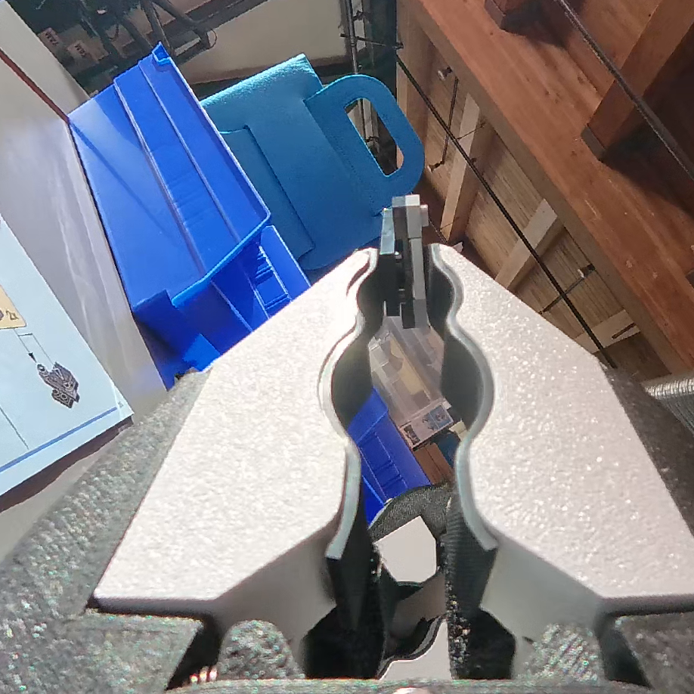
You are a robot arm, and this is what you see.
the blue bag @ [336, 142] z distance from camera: 31 in.
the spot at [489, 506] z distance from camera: 3 in.
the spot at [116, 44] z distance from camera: 152 in.
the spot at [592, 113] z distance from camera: 162 in.
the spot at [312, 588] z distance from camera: 3 in.
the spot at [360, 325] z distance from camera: 4 in.
